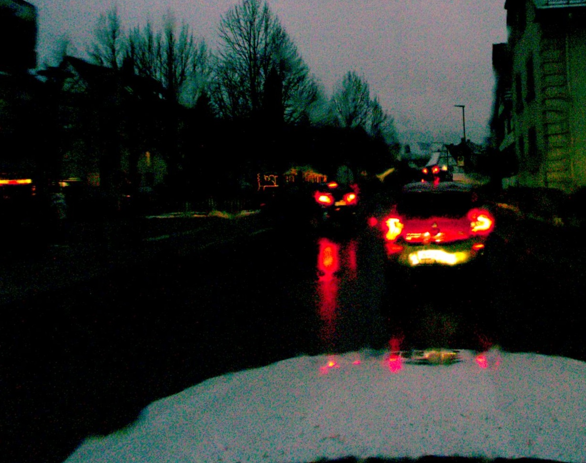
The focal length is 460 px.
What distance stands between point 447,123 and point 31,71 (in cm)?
767

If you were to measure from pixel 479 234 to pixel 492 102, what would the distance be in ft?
80.2

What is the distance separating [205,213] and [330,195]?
8.34m

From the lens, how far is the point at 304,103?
1022 inches

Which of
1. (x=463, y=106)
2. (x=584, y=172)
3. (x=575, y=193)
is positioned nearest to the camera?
(x=463, y=106)

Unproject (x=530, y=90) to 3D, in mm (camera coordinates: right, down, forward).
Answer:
(8767, -5114, 15411)

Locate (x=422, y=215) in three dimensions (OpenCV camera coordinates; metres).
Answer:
(1.78, -0.19, 6.29)

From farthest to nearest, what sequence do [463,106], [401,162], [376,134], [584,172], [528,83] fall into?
[401,162], [376,134], [528,83], [584,172], [463,106]

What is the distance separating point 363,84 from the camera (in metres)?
44.7

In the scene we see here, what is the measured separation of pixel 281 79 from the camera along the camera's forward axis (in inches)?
1070

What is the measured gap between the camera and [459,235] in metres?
6.12

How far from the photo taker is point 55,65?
11.5 m

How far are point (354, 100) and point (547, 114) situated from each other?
33.8m

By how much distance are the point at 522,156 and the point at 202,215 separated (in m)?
13.9

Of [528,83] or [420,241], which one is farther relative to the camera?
[528,83]

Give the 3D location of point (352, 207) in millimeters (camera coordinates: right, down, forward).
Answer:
(1877, -705, 14541)

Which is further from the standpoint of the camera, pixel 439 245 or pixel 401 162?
pixel 401 162

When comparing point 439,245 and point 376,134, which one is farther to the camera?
point 376,134

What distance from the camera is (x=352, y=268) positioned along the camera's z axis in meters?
8.00

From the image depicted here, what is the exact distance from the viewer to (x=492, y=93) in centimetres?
2652

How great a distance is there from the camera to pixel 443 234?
6.17m

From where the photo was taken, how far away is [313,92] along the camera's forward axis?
26.4 meters

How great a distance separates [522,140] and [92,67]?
50.5 feet
